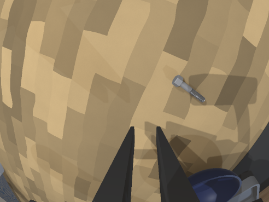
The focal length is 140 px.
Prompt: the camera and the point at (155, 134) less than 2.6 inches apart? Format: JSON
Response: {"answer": false}

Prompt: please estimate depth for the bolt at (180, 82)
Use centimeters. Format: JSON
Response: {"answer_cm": 12.2}

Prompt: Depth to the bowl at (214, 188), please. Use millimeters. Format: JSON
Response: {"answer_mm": 181}

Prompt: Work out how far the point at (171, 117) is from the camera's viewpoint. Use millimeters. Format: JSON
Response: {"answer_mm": 146}

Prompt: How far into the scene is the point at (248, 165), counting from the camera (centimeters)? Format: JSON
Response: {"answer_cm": 17.1}

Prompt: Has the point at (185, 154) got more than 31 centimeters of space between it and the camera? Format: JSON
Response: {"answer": false}

